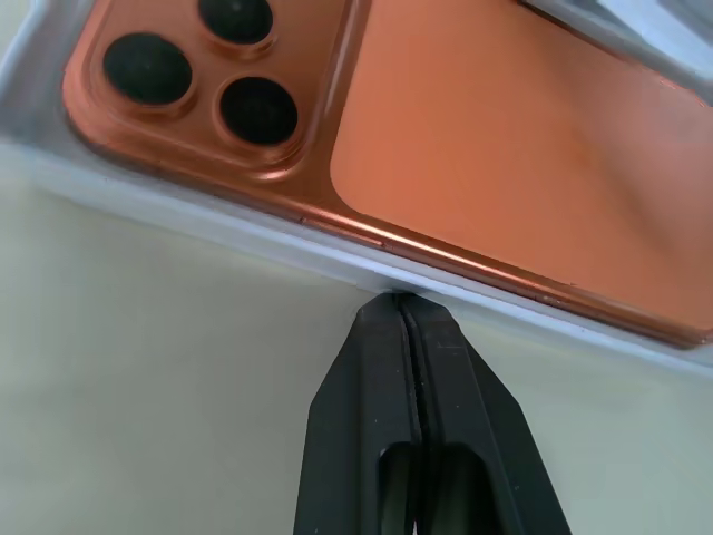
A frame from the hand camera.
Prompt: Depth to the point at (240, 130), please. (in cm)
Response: 7.6

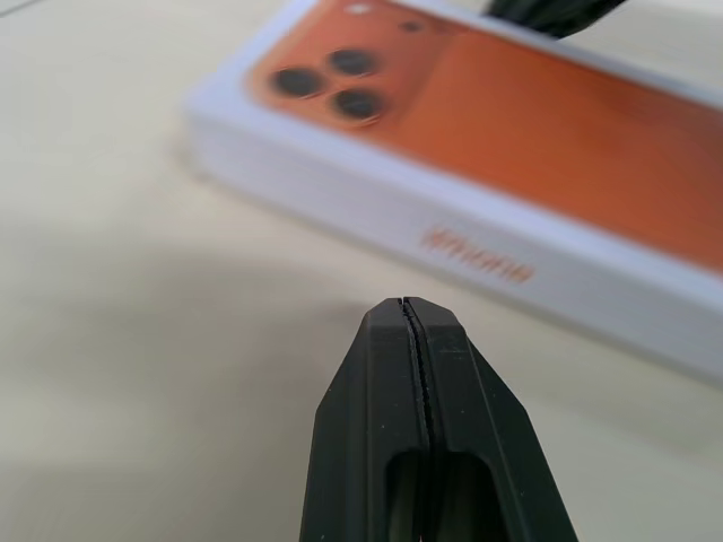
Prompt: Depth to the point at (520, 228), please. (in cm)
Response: 11.1

